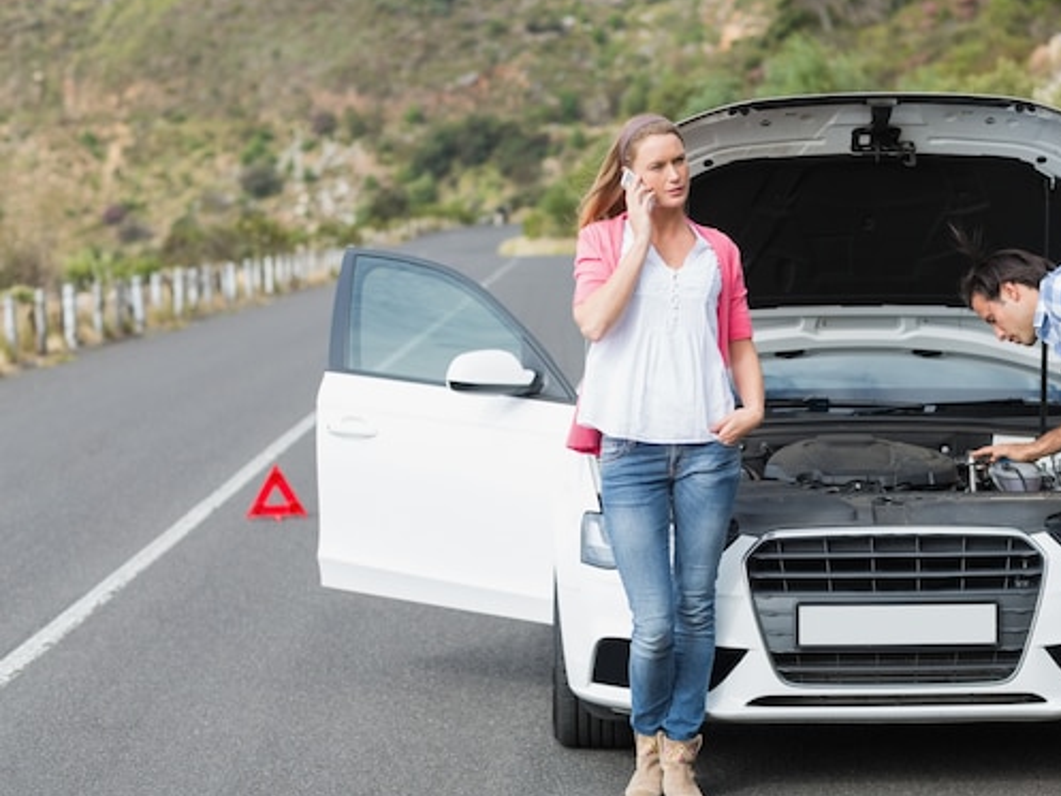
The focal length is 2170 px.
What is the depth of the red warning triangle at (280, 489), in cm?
1154.7
